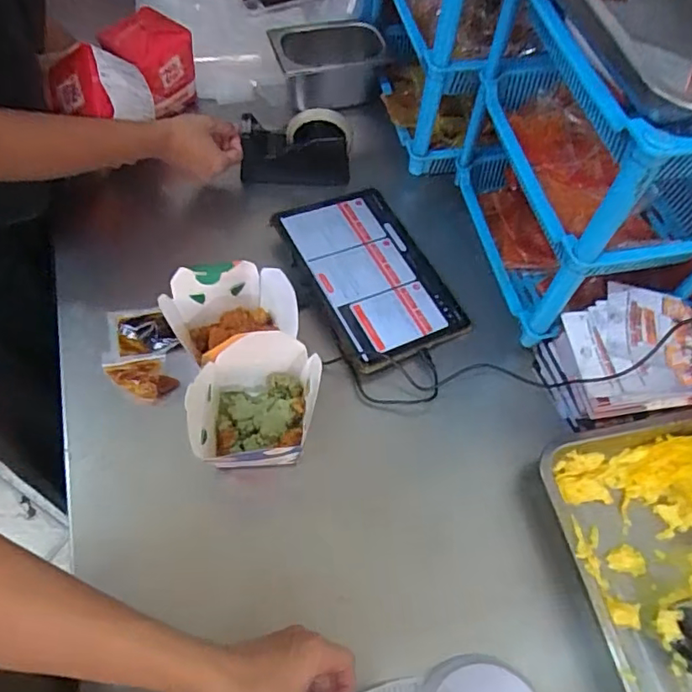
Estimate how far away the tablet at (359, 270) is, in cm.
72.6
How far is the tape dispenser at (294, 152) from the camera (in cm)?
79.2
